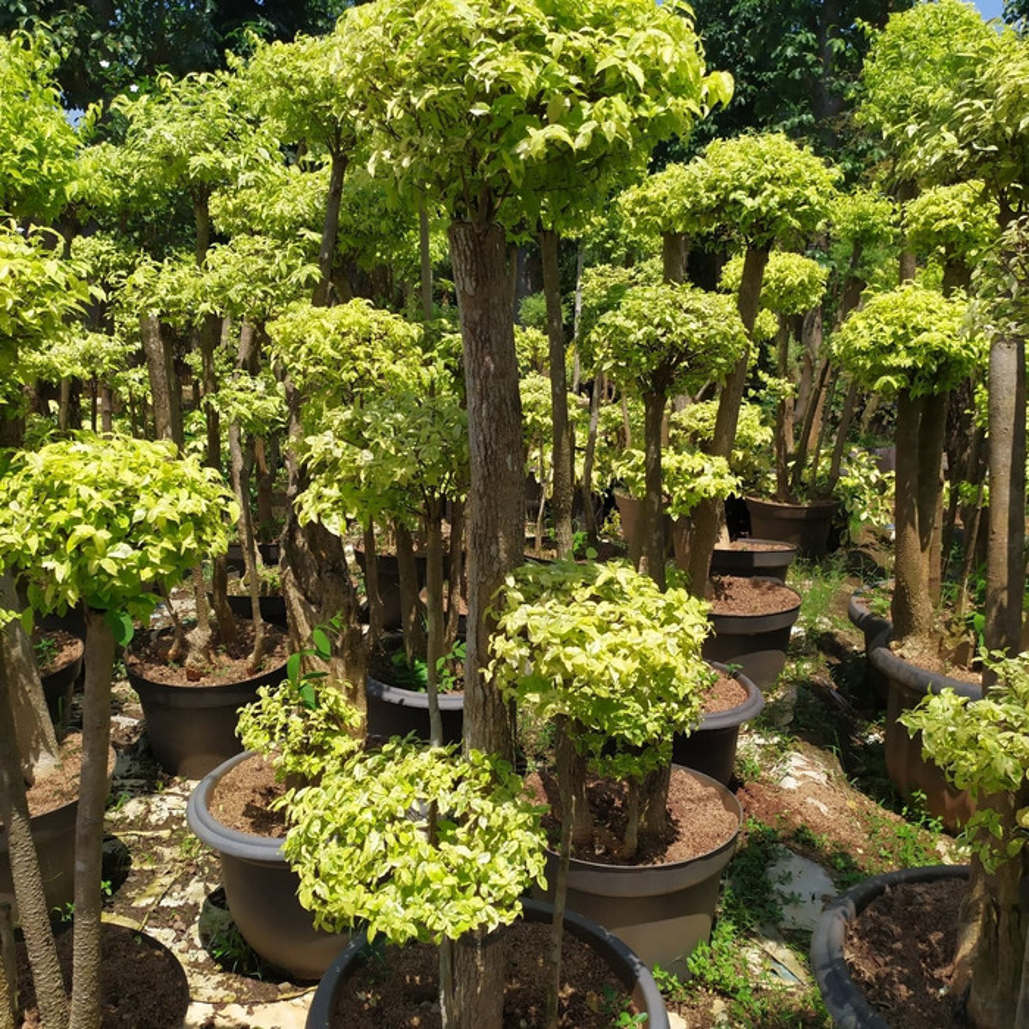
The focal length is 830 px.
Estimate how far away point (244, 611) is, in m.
5.141
